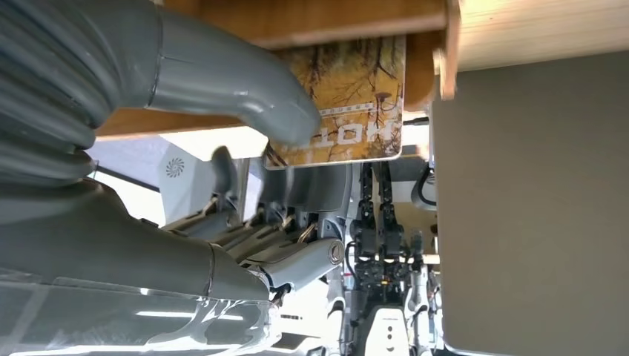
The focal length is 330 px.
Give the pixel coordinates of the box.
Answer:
(297,23)

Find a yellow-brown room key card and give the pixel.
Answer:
[354, 96]

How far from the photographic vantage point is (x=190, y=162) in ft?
4.780

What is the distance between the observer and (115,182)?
3737mm
